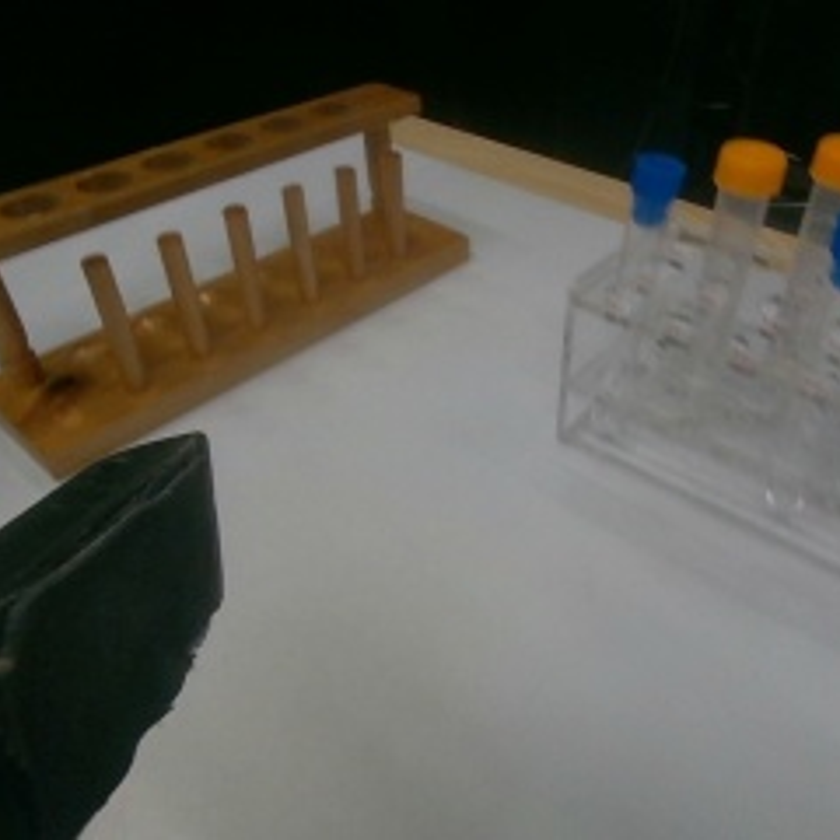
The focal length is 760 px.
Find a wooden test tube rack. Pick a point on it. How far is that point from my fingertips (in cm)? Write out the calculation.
Where the fingertips would meet: at (569, 463), depth ≈ 11.2 cm
Wooden test tube rack: at (85, 393), depth ≈ 31.4 cm
Ahead = object depth - fingertip depth = 31.4 - 11.2 = 20.2 cm
Right of the fingertips ≈ -18.4 cm
Down from the fingertips ≈ -1.7 cm
Distance = √(ahead² + right² + down²) = √(20.2² + (-18.4)² + (-1.7)²) = 27.4 cm
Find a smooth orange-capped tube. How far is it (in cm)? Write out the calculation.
Location: (750, 159)
Opposite edges: (720, 163), (782, 175)
Apparent size = √((782 - 720)² + (175 - 163)²) = 63 px
Real size ≈ 2.0 cm
Distance = focal length · real size / apparent size = 760 · 2.0 / 63 = 24.1 cm
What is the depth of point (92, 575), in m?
0.06
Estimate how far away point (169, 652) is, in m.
0.07
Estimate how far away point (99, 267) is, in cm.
27.9
